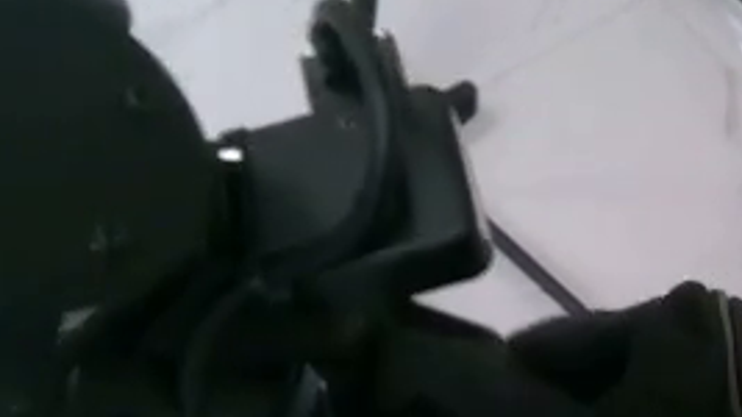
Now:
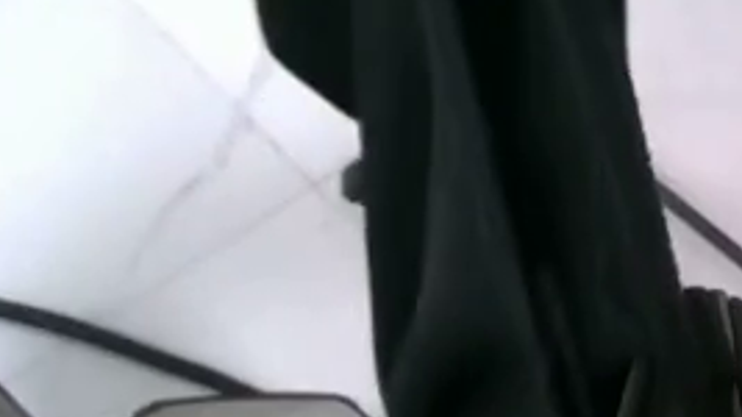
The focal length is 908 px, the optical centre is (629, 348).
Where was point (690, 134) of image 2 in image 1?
[594, 227]
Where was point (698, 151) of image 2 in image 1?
[602, 246]
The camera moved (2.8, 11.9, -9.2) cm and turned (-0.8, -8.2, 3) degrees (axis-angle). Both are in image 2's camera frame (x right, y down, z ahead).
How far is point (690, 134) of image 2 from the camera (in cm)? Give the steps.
In image 1: (594, 227)
Lens distortion: small
With the camera's turn undone = (594, 227) rotated by (0.8, 8.2, -3) degrees = (718, 212)
Disparity in y = 212 - 134 = 78 px
Pixels from centre = 212 - 348 = -136 px
Depth = (focal length * move down - pixels from centre * move ahead) / disparity = (908 * 11.9 - (-136) * (-9.2)) / 78 = (10805.2 - 1251.2) / 78 = 9554 / 78 = 122.5 cm
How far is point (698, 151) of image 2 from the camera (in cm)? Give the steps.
In image 1: (602, 246)
Lens distortion: small
With the camera's turn undone = (602, 246) rotated by (0.8, 8.2, -3) degrees = (727, 231)
Disparity in y = 231 - 151 = 80 px
Pixels from centre = 231 - 348 = -117 px
Depth = (focal length * move down - pixels from centre * move ahead) / disparity = (908 * 11.9 - (-117) * (-9.2)) / 80 = (10805.2 - 1076.4) / 80 = 9728.8 / 80 = 121.6 cm
